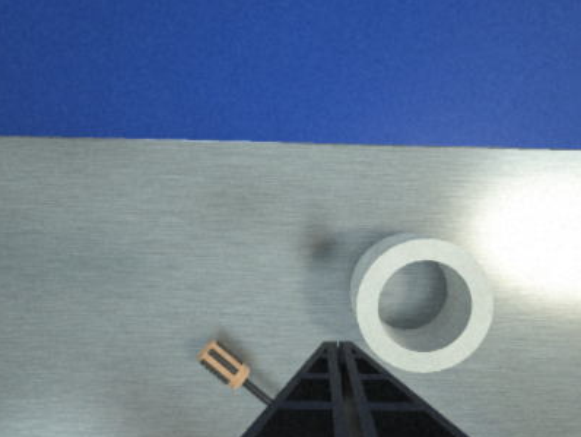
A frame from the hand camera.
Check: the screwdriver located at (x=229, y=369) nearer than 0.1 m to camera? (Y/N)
N
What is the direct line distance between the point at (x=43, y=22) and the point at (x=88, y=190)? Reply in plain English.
They're about 1.050 m apart.
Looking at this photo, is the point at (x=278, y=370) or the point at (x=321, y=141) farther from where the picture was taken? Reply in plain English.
The point at (x=321, y=141) is further away.
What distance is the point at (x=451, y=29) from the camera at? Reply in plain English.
Around 0.943 m.
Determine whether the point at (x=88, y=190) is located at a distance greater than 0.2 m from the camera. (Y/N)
Y
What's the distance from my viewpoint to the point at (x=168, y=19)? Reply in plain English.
Estimated at 1.005 m.
